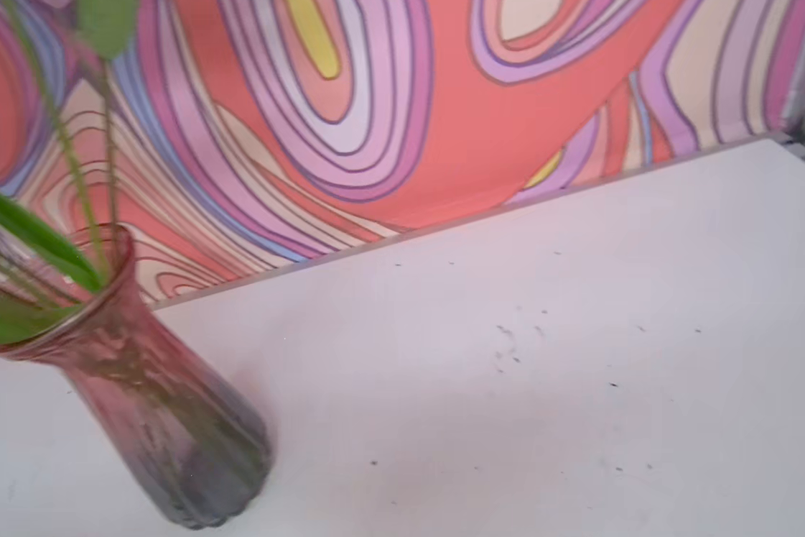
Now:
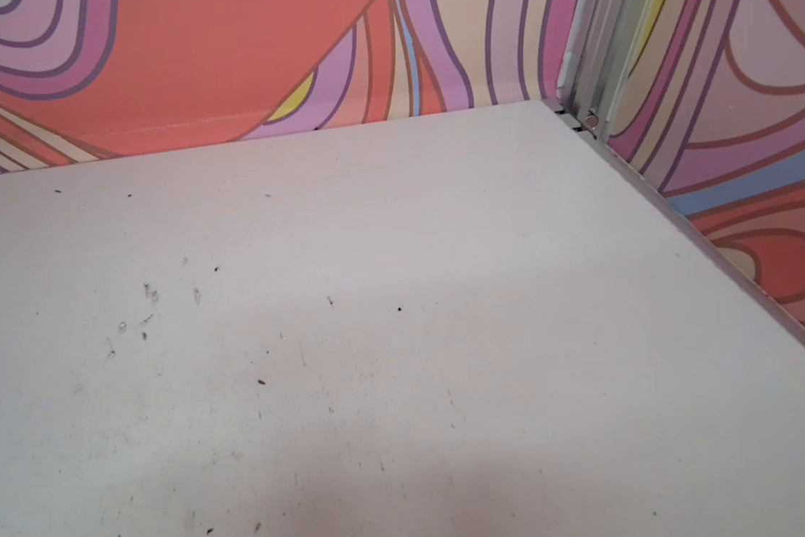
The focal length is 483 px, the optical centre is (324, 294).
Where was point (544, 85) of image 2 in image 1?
[768, 119]
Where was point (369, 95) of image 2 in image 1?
[606, 155]
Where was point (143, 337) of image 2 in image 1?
[516, 361]
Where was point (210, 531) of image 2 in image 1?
[619, 469]
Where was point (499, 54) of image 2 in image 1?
[724, 104]
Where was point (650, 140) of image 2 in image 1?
out of view
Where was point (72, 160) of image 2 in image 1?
[382, 237]
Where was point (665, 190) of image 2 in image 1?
out of view
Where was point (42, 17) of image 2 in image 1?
[376, 152]
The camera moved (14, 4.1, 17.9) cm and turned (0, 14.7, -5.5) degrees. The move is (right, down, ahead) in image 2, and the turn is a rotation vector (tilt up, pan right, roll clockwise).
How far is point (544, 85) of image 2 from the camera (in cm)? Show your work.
In image 1: (768, 119)
Lens distortion: small, but non-square pixels can throw off triangulation
Depth by eye ≈ 42.8 cm
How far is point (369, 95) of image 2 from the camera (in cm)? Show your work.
In image 1: (606, 155)
Lens distortion: small, but non-square pixels can throw off triangulation
Depth by eye ≈ 41.3 cm
